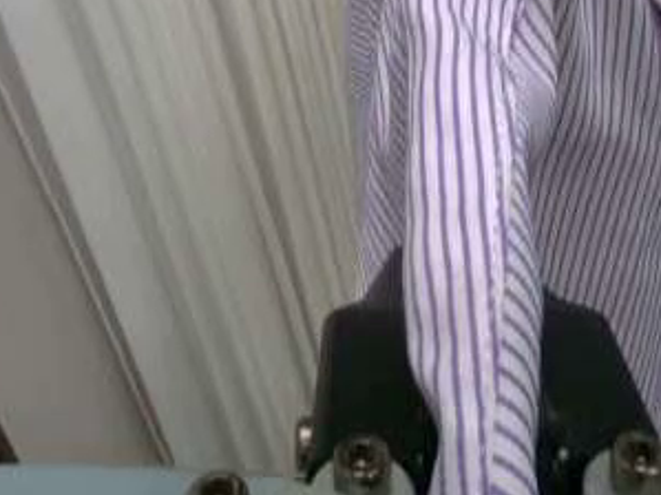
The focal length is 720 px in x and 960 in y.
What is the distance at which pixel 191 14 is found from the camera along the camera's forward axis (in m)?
0.97

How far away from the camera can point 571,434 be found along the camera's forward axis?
0.322ft

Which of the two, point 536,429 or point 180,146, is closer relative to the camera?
point 536,429

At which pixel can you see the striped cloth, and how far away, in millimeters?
(480, 412), 99 millimeters

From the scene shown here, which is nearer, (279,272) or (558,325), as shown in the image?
(558,325)

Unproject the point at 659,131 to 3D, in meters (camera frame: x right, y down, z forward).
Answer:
(0.076, -0.020, 0.161)

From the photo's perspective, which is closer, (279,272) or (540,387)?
(540,387)

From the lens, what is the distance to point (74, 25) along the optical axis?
993 mm

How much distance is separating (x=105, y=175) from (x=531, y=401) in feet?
3.33

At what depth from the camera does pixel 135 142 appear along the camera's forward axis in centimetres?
101.8

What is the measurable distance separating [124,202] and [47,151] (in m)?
0.12

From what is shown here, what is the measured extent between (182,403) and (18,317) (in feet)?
0.85

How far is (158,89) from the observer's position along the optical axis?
1.00 m

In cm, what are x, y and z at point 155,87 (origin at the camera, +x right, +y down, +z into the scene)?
(-23.2, -16.0, 99.7)

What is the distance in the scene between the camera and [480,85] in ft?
0.39

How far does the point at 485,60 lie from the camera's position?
121 millimetres

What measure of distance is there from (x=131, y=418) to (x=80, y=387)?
0.14 meters

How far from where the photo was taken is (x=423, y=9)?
0.414 ft
